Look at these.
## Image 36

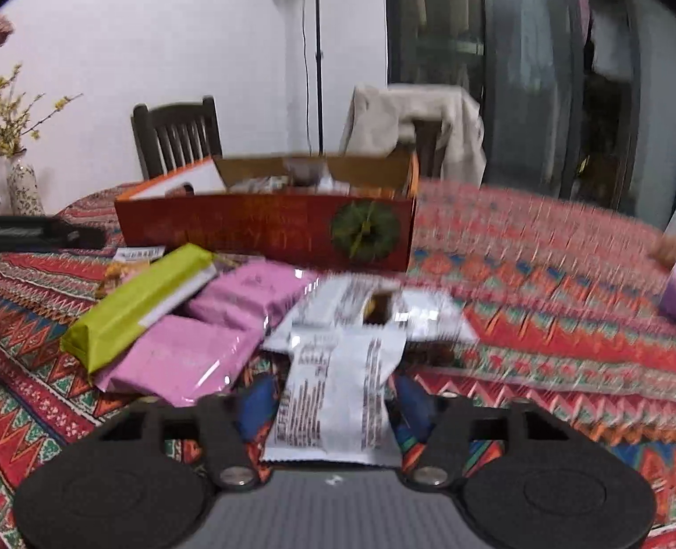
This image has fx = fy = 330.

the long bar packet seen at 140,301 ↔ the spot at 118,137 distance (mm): 845
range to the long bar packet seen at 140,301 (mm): 178
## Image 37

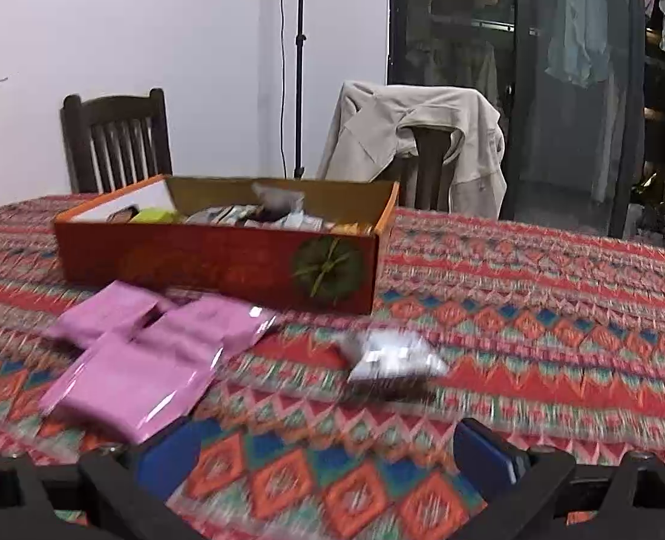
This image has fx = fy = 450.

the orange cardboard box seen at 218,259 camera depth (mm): 357
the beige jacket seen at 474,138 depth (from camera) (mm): 1176
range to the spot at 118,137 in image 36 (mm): 719
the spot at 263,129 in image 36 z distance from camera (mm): 1526
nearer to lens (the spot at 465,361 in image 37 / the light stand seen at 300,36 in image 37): spot at 465,361 in image 37
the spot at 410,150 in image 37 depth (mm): 1256
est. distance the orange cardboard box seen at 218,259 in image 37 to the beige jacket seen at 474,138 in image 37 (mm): 1019
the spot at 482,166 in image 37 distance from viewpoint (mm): 1187
